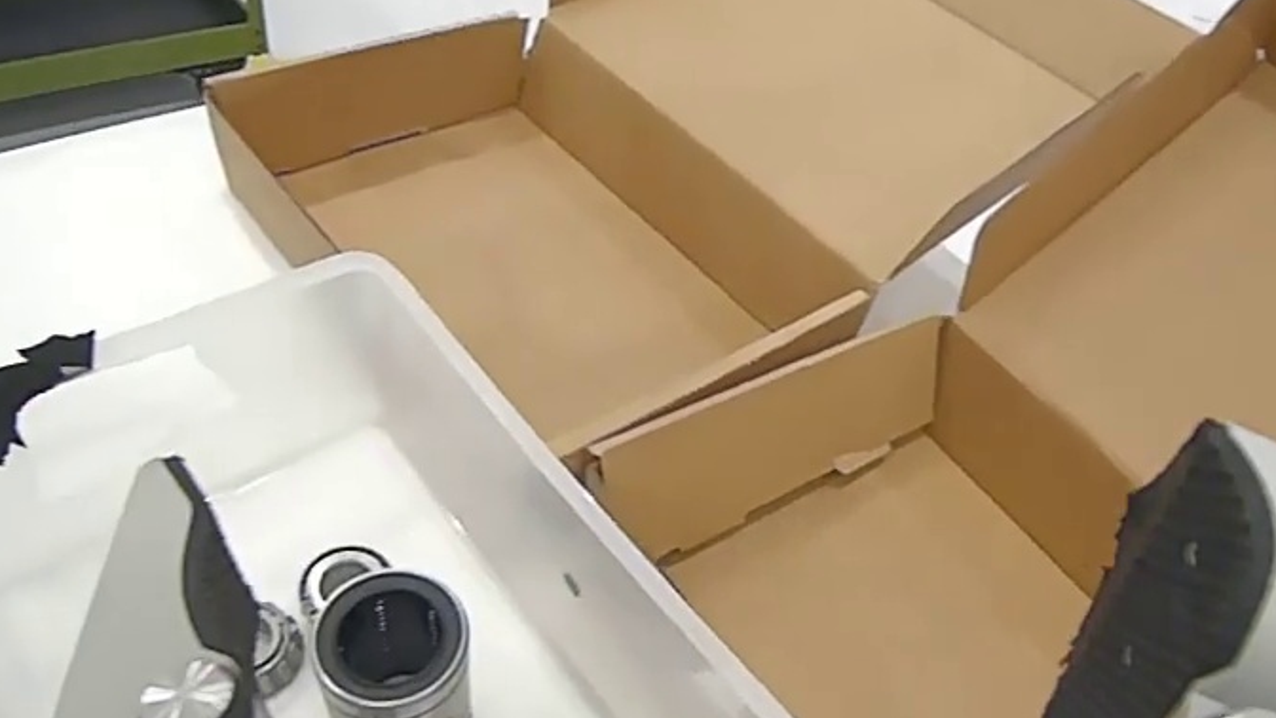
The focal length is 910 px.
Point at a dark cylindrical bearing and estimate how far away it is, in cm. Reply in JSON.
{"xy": [392, 646], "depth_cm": 32.5}
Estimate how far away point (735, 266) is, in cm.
52.1
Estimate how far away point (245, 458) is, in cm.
40.4
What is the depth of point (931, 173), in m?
0.50
